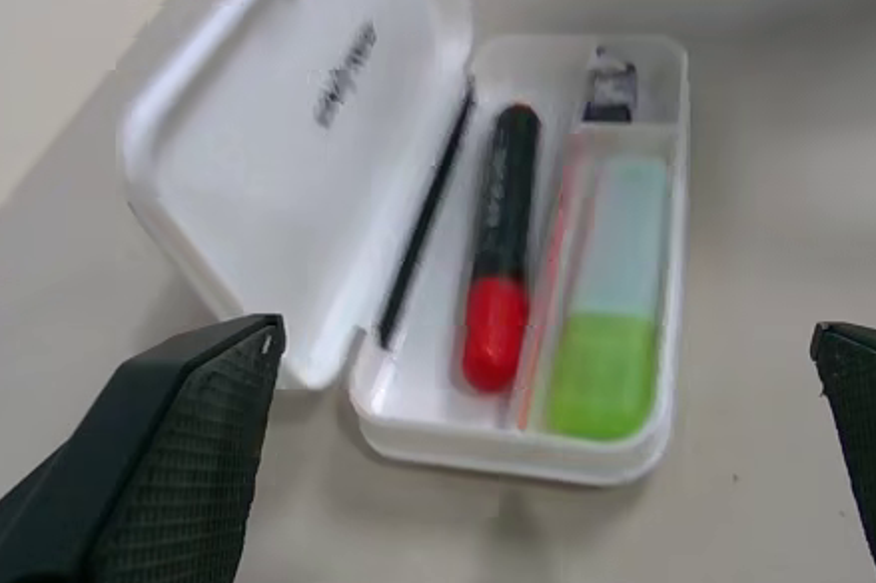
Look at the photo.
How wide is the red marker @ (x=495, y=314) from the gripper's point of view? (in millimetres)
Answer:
Approximately 16 mm
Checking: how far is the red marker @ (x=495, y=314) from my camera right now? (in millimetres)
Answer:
Approximately 226 mm
